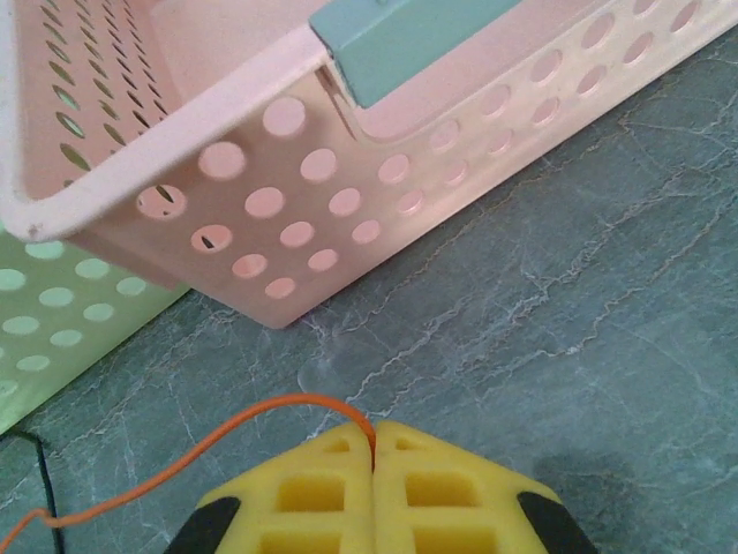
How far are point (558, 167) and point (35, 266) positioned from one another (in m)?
0.157

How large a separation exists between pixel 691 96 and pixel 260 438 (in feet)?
0.544

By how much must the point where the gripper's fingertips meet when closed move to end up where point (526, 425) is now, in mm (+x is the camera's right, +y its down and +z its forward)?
(38, 3, 19)

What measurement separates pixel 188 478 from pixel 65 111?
11.1cm

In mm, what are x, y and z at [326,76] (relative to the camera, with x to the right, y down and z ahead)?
(-8, -33, 75)

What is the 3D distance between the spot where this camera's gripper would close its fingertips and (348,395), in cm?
4.0

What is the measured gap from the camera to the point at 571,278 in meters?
0.124

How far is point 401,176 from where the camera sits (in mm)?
113

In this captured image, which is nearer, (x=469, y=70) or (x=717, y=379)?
(x=717, y=379)

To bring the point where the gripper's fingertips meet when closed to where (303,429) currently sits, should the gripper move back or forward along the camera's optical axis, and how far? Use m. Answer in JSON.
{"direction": "forward", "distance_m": 0.039}

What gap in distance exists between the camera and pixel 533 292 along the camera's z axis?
0.413 feet

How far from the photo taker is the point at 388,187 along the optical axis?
0.114 m

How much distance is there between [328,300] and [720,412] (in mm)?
107

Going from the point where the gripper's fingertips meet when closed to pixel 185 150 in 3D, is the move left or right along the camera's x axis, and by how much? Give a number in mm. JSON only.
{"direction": "left", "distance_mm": 30}

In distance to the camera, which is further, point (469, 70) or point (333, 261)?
point (469, 70)

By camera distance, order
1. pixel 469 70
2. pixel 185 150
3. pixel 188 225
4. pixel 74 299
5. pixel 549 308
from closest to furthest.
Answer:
pixel 185 150
pixel 188 225
pixel 549 308
pixel 74 299
pixel 469 70

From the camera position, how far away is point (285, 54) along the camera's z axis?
70mm

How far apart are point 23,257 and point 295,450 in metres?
0.099

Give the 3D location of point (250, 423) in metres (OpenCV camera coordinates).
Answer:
(-0.038, 0.047, 0.140)

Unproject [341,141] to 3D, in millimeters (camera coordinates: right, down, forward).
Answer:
(-7, -28, 95)

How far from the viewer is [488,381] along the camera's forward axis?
12.0 cm

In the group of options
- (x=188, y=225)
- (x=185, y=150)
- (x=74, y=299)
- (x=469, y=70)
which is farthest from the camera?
(x=469, y=70)

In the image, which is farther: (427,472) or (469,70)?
(469,70)

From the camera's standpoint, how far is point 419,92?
0.562 feet

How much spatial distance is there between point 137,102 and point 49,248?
7.9cm

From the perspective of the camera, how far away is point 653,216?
0.123 meters

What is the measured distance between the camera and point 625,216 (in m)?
0.126
